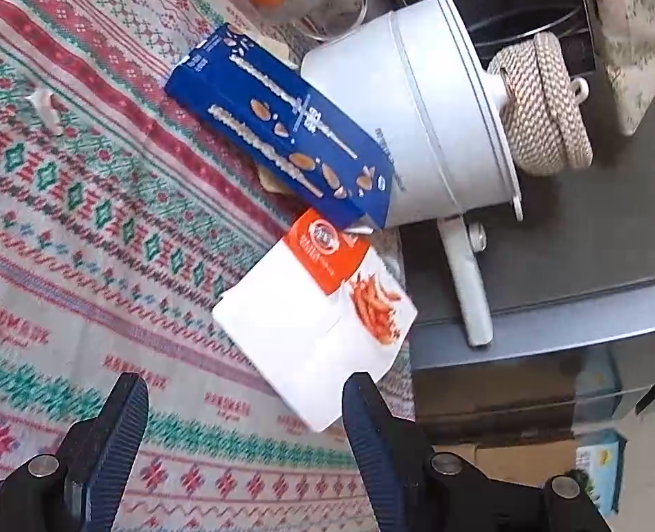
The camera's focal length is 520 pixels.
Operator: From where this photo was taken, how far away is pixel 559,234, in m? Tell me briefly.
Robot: Roughly 0.62 m.
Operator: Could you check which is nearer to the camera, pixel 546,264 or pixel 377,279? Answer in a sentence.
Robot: Pixel 377,279 sits closer.
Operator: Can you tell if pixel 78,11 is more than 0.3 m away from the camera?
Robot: no
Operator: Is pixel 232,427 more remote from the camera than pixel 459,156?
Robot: no
